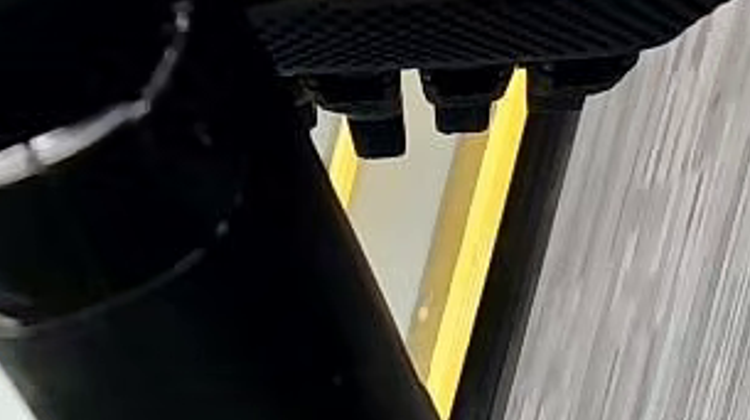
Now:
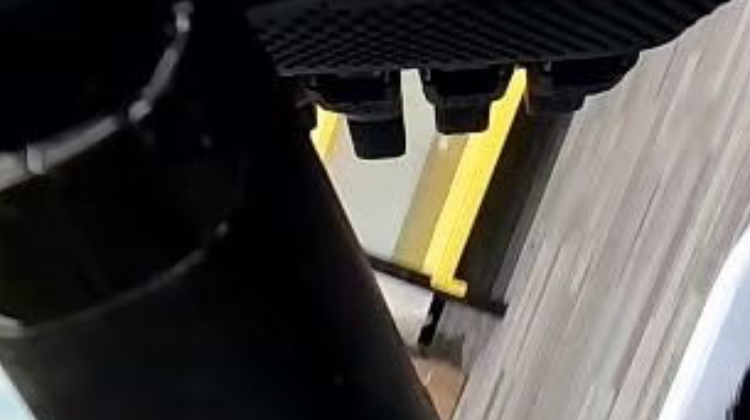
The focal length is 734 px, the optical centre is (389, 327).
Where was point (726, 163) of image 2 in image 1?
[670, 342]
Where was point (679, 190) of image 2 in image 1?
[634, 363]
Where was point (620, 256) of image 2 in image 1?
out of view
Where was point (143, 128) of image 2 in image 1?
on the gripper
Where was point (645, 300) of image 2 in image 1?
out of view
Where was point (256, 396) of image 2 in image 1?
on the gripper
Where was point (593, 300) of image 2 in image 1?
out of view
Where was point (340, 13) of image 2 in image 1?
on the gripper
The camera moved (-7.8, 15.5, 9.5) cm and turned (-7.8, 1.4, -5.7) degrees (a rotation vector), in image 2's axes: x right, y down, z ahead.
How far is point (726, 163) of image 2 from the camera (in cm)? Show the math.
Same point in image 1: (670, 342)
Lens distortion: small
With the camera's turn undone = (670, 342) rotated by (7.8, -1.4, 5.7) degrees = (653, 269)
Disparity in y = 269 - 163 = 106 px
Pixels from centre = 269 - 327 = -58 px
Depth = (focal length * move down - pixels from centre * move ahead) / disparity = (734 * 15.5 - (-58) * 9.5) / 106 = (11377 - (-551)) / 106 = 11928 / 106 = 112.5 cm
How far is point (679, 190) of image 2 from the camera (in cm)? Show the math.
Same point in image 1: (634, 363)
Lens distortion: small
With the camera's turn undone = (634, 363) rotated by (7.8, -1.4, 5.7) degrees = (615, 286)
Disparity in y = 286 - 190 = 96 px
Pixels from centre = 286 - 327 = -41 px
Depth = (focal length * move down - pixels from centre * move ahead) / disparity = (734 * 15.5 - (-41) * 9.5) / 96 = (11377 - (-389.5)) / 96 = 11766.5 / 96 = 122.6 cm
